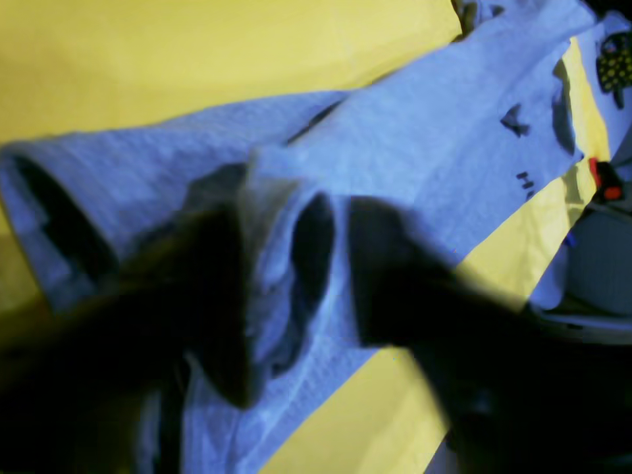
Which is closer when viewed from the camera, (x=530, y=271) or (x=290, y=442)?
(x=290, y=442)

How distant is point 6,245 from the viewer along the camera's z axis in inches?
4.52

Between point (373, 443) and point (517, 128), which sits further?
point (517, 128)

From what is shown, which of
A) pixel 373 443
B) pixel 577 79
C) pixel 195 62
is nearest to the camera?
pixel 195 62

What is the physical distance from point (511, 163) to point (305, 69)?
0.288 meters

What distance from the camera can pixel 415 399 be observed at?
0.267 meters

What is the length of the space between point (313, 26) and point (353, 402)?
0.231 m

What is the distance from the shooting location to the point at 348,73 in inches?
9.20

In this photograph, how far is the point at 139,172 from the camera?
0.119 meters

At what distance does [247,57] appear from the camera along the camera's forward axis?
18.5cm

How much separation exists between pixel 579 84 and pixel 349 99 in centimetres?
60.4

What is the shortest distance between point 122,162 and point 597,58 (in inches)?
41.23

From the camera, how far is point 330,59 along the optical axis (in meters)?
0.224

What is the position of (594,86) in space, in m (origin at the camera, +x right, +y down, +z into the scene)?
(0.578, -0.313, 0.775)

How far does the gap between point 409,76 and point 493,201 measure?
0.581ft

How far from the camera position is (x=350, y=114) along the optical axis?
19.7 centimetres

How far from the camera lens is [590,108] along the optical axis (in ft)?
2.130

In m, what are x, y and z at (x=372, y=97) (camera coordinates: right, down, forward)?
(0.033, -0.083, 0.217)

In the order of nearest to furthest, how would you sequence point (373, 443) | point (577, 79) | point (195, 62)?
point (195, 62) → point (373, 443) → point (577, 79)

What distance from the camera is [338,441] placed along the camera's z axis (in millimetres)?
212

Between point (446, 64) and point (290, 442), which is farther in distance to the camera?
point (446, 64)

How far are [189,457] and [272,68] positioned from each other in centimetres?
18.7

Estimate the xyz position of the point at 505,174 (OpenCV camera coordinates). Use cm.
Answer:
(20.1, -6.6, 39.2)
